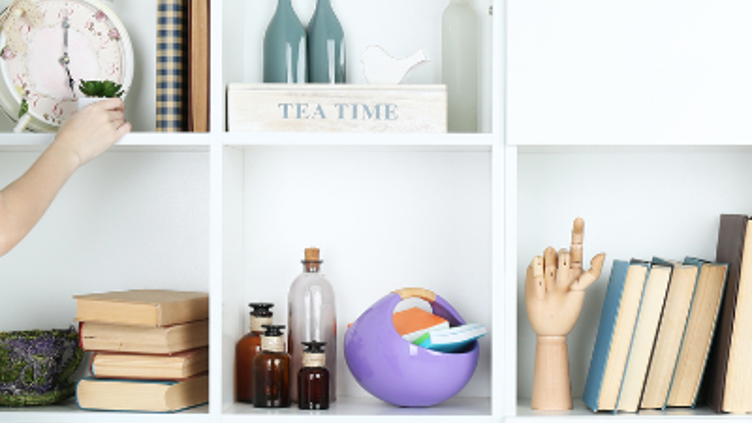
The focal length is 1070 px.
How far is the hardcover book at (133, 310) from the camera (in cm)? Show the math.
Edges: (76, 307), (208, 307)
Physical size ≈ 22.7 cm
Size in the image = 208 - 76 = 132 px
Distance from the camera = focal length × physical size / size in the image = 1070 × 22.7 / 132 = 184.0 cm
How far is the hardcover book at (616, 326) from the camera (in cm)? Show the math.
Edges: (632, 260), (597, 411)
Physical size ≈ 26.5 cm
Size in the image = √((632 - 597)² + (411 - 260)²) = 155 px
Distance from the camera = focal length × physical size / size in the image = 1070 × 26.5 / 155 = 182.9 cm
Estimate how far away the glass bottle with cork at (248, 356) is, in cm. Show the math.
Edges: (262, 301), (236, 401)
Physical size ≈ 18.9 cm
Size in the image = √((262 - 236)² + (401 - 301)²) = 103 px
Distance from the camera = focal length × physical size / size in the image = 1070 × 18.9 / 103 = 196.3 cm
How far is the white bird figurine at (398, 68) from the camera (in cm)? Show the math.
Edges: (360, 57), (429, 59)
Physical size ≈ 12.2 cm
Size in the image = √((429 - 360)² + (59 - 57)²) = 69 px
Distance from the camera = focal length × physical size / size in the image = 1070 × 12.2 / 69 = 189.2 cm
